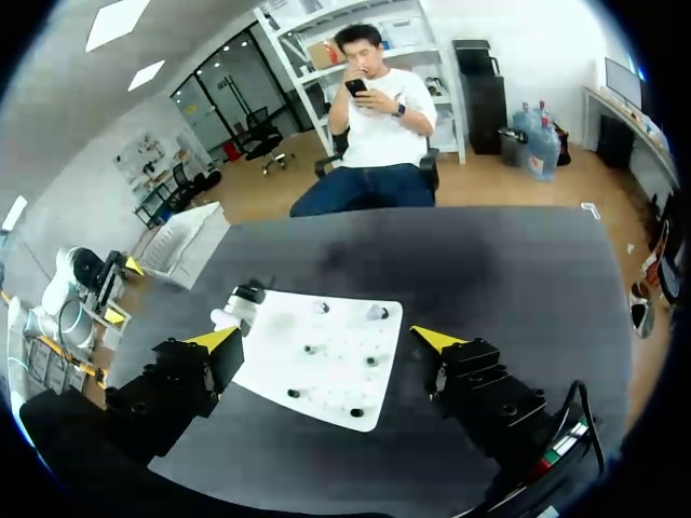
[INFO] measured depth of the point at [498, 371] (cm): 6.2
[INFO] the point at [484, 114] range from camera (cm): 132.2
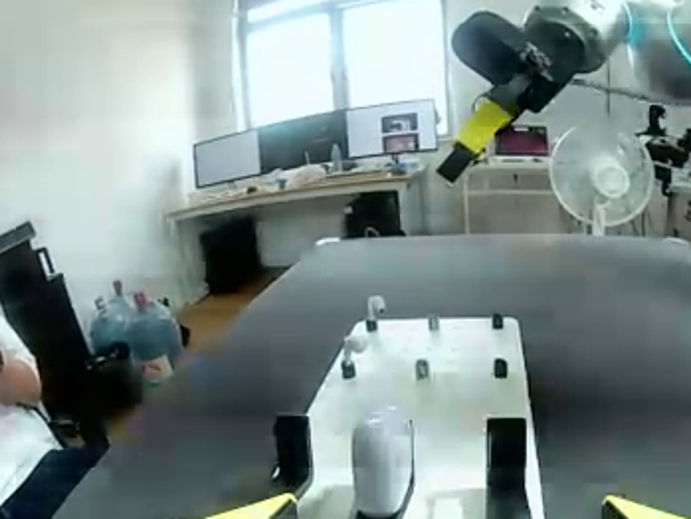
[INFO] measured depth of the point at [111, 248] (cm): 241.7
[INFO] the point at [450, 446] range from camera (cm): 22.4
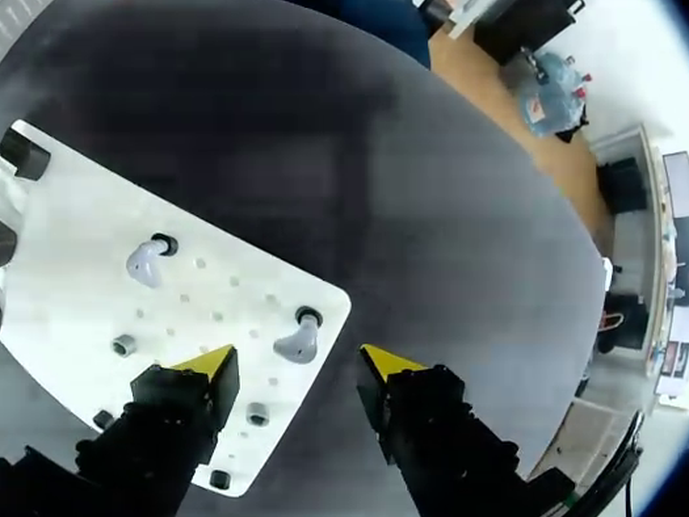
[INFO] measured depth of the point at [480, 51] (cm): 127.2
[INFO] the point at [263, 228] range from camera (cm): 14.2
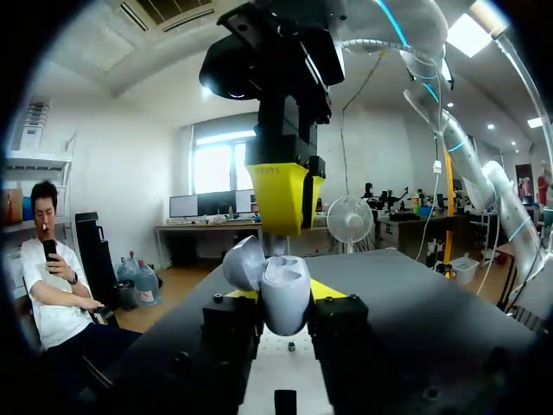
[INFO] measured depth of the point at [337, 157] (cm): 268.0
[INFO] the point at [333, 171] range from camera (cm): 270.9
